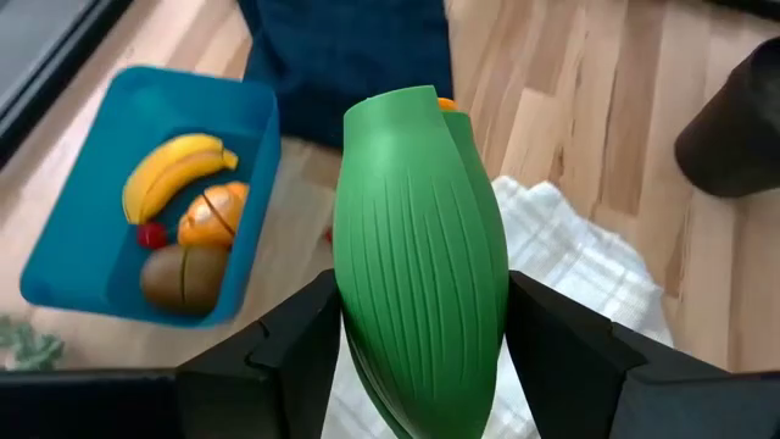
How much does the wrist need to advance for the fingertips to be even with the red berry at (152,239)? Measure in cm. 18.7 cm
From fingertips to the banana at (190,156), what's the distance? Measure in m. 0.281 m
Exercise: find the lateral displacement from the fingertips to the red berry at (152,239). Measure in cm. 19.9 cm to the left
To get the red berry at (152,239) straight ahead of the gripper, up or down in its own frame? down
